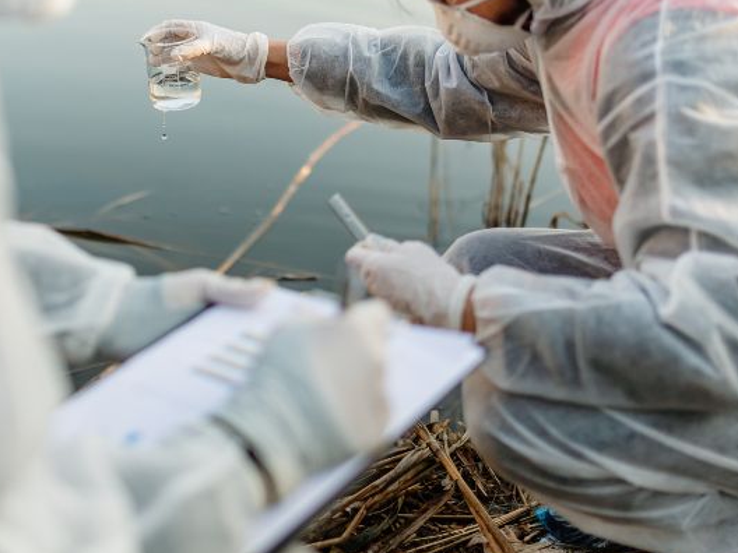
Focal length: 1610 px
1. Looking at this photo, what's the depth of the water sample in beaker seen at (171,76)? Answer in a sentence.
The water sample in beaker seen at (171,76) sits 154.1 cm from the camera.
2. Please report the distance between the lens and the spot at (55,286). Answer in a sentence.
The z-distance from the camera to the spot at (55,286) is 103.2 cm.
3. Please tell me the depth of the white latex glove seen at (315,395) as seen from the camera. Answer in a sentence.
The range from the camera to the white latex glove seen at (315,395) is 87.8 cm.
